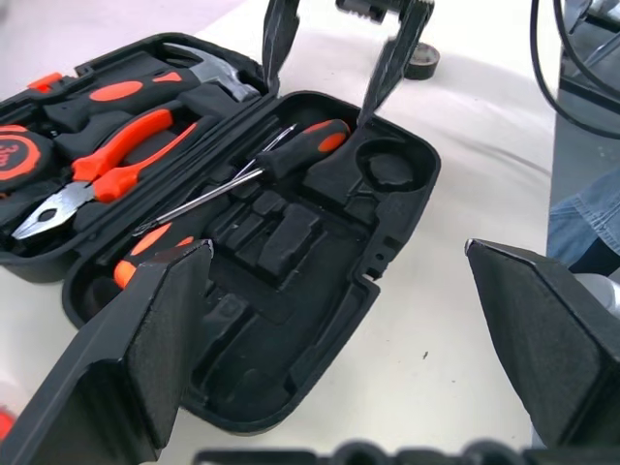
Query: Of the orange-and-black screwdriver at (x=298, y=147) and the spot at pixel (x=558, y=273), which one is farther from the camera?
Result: the orange-and-black screwdriver at (x=298, y=147)
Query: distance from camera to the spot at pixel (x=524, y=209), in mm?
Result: 300mm
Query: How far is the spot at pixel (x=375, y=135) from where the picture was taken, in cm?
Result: 29.7cm
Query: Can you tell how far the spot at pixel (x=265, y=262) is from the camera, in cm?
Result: 22.0cm
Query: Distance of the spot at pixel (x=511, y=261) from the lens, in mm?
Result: 82mm
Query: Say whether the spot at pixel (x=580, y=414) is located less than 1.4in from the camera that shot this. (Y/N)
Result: N
